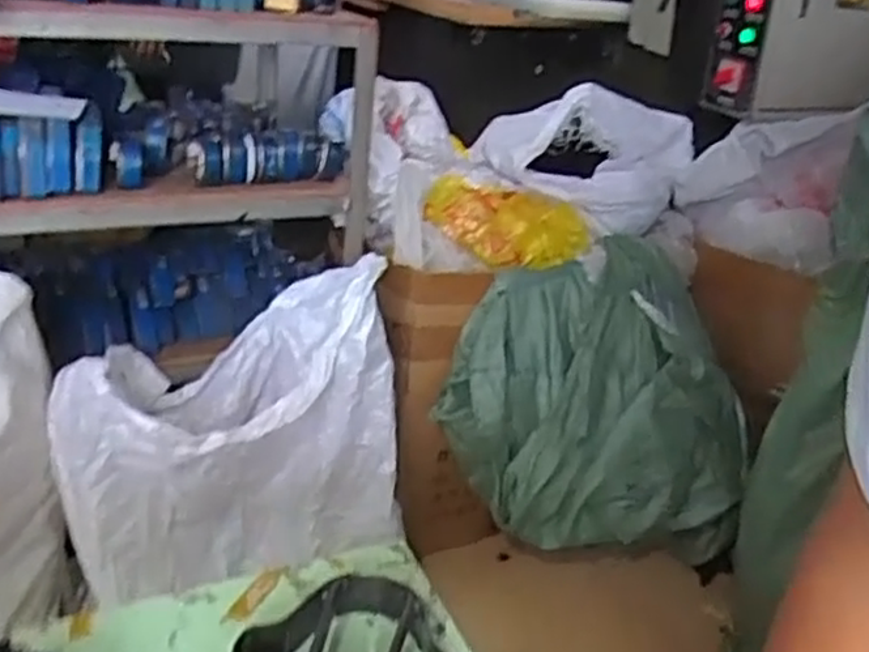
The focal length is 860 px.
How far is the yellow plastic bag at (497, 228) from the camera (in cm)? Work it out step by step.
Opposite edges: (422, 209), (590, 247)
Real size: about 32.6 cm
Apparent size = sqrt((590 - 422)^2 + (247 - 209)^2) = 172 px
Distance from the camera = focal length * real size / apparent size = 860 * 32.6 / 172 = 163.0 cm
